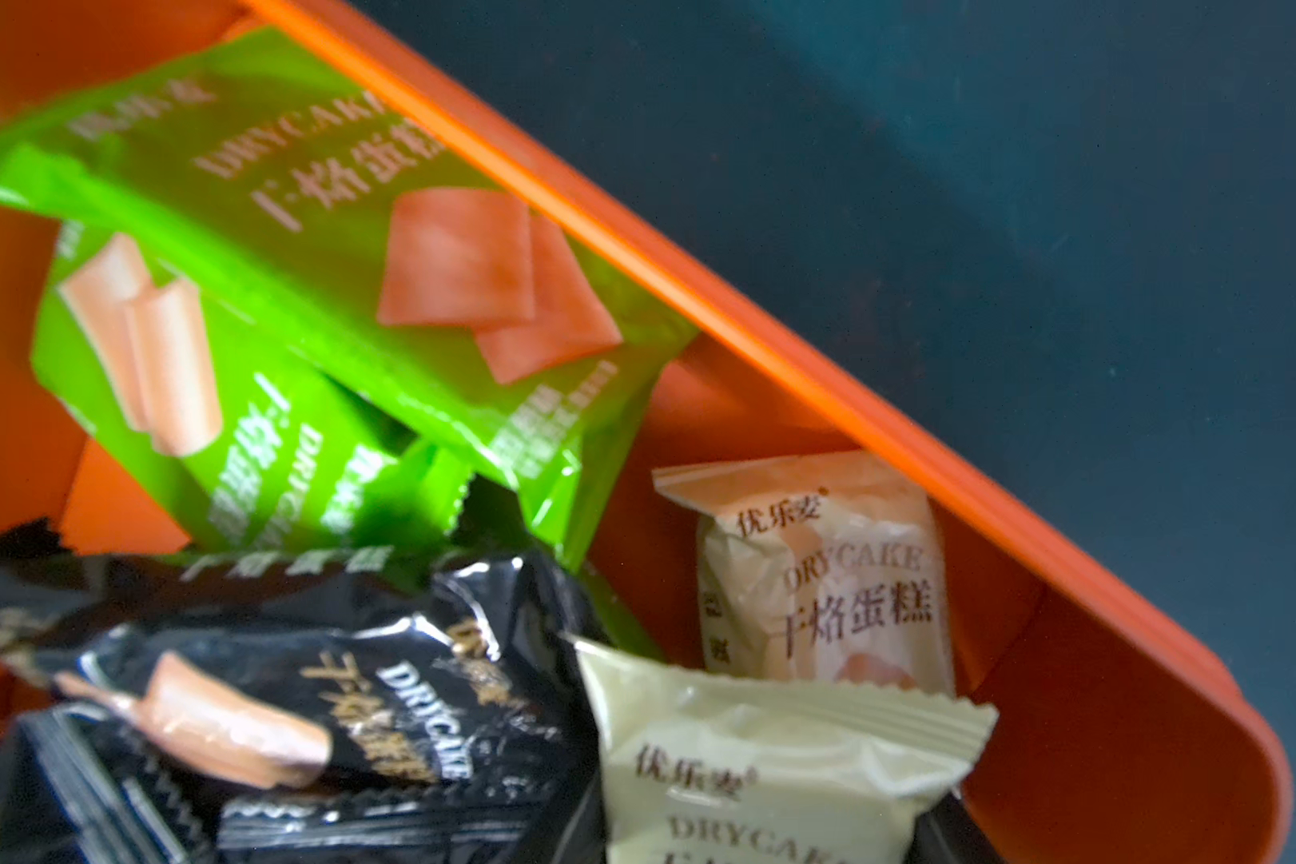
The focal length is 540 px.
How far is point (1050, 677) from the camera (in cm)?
11.0
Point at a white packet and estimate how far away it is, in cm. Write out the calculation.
Pixel: (820, 561)
Endpoints: (698, 589), (943, 569)
Span in the image = √((943 - 698)² + (589 - 569)²) = 246 px
Physical span ≈ 4.6 cm
Depth = focal length × physical span / span in the image = 540 × 4.6 / 246 = 10.1 cm
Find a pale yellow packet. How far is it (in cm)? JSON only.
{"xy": [714, 764], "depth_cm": 6.6}
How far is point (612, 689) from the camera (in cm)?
6.7
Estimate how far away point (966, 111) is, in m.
0.100
